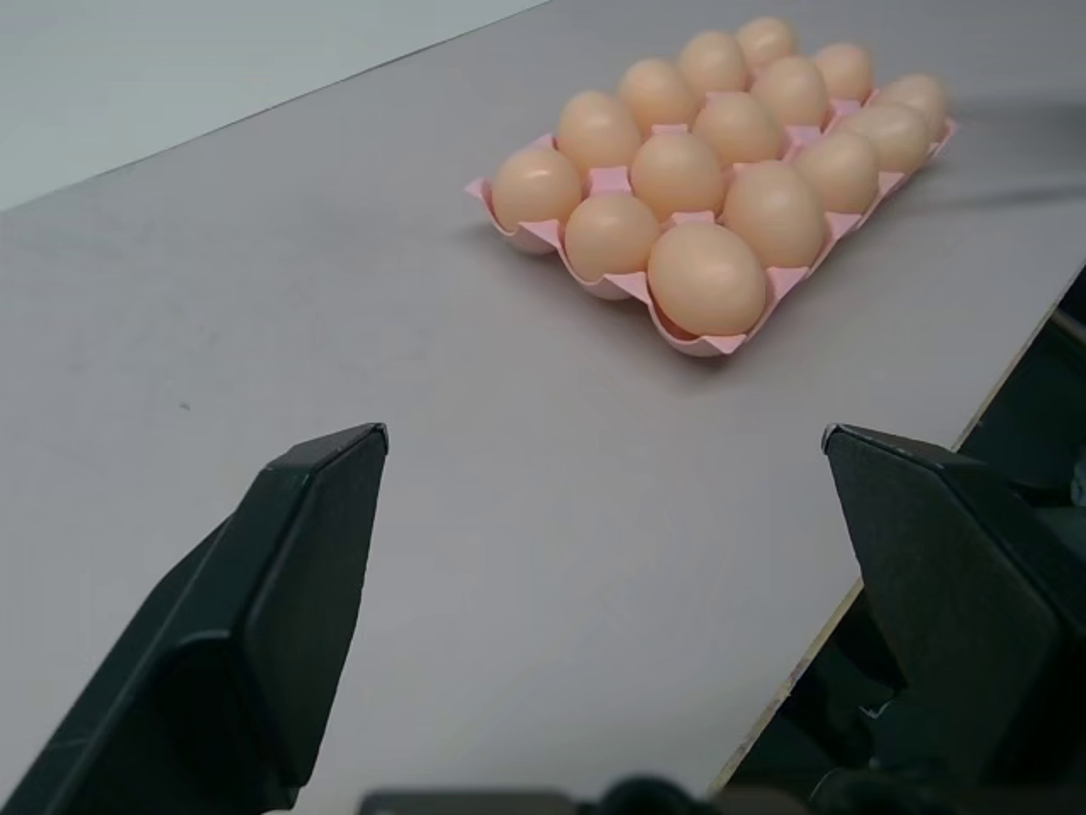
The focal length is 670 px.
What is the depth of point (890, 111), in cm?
30.0
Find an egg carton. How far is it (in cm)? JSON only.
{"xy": [533, 236], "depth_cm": 27.2}
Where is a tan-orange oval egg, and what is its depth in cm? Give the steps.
Pixel: (771, 207)
Opposite edges: (738, 174), (816, 255)
Apparent size = sqrt((816 - 738)**2 + (255 - 174)**2) = 112 px
True size ~ 4.6 cm
Distance from the camera = focal length * true size / apparent size = 670 * 4.6 / 112 = 27.5 cm
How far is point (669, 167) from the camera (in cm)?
26.9
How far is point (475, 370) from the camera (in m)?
0.257
